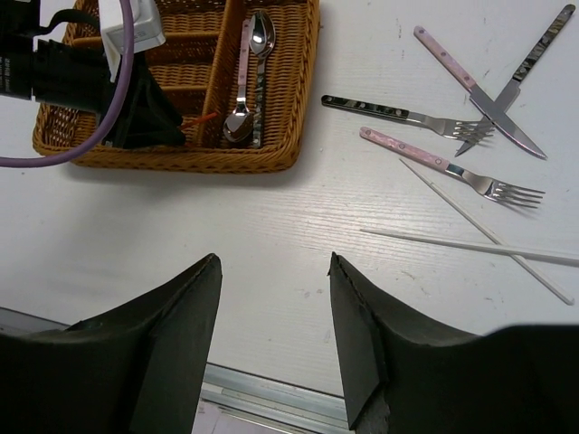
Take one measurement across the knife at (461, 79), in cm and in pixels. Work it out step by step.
Physical span ≈ 22.5 cm
Endpoints: (414, 30), (536, 156)
Apparent span = sqrt((536 - 414)^2 + (156 - 30)^2) = 175 px
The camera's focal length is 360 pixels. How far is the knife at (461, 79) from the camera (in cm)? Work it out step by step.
Distance = focal length * physical span / apparent span = 360 * 22.5 / 175 = 46.3 cm
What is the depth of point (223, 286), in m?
0.448
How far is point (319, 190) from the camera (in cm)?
45.0
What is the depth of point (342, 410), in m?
0.382
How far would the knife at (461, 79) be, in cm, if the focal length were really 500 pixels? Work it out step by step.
Distance = focal length * physical span / apparent span = 500 * 22.5 / 175 = 64.3 cm
